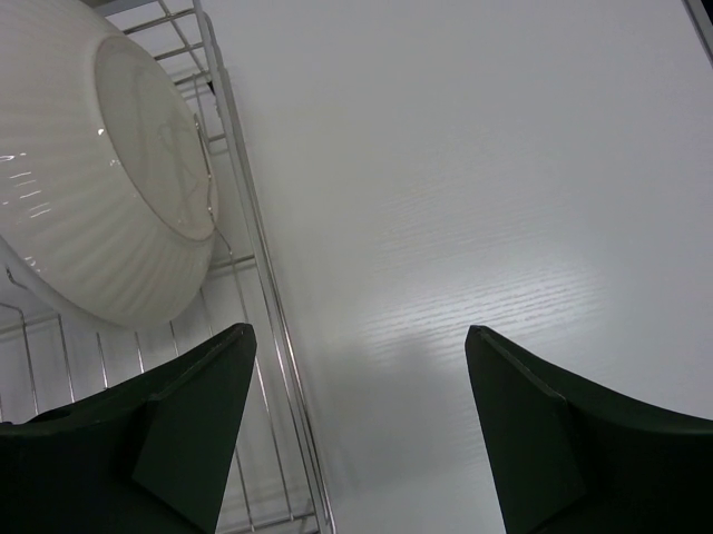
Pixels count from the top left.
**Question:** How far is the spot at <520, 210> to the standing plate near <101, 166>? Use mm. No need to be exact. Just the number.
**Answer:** 289

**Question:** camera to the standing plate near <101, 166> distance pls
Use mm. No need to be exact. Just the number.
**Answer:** 208

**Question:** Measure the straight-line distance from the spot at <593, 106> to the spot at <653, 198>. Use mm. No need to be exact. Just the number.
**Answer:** 91

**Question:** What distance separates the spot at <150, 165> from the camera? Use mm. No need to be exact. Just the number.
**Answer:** 239

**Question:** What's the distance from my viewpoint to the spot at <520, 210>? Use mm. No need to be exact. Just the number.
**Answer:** 351

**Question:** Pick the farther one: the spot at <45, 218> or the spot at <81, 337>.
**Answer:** spot at <81, 337>

